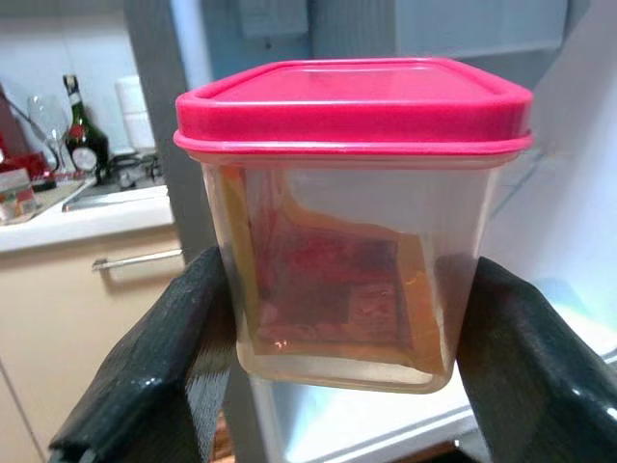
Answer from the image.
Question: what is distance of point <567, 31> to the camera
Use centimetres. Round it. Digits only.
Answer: 37

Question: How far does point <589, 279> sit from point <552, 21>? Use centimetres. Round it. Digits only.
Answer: 25

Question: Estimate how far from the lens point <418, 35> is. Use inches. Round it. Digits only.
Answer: 13

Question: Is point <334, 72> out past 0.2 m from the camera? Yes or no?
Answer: no

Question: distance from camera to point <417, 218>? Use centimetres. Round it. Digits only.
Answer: 7

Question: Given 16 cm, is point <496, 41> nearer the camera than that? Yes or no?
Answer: no

